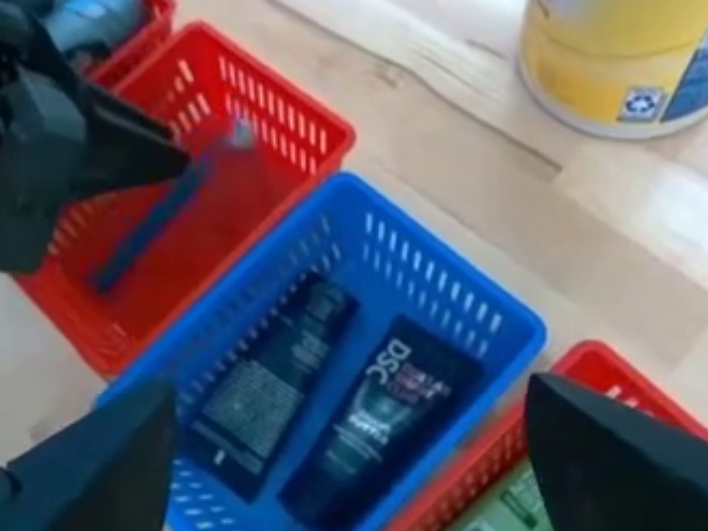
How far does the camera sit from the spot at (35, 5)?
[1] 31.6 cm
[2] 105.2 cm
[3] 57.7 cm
1
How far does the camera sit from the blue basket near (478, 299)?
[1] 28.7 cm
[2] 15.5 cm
1
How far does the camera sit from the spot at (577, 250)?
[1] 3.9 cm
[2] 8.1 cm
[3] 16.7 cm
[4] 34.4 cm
4
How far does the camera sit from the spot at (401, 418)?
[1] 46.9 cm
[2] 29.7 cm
2
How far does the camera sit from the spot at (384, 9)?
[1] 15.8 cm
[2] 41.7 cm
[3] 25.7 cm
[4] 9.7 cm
2
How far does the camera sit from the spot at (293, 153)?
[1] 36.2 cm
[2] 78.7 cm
1
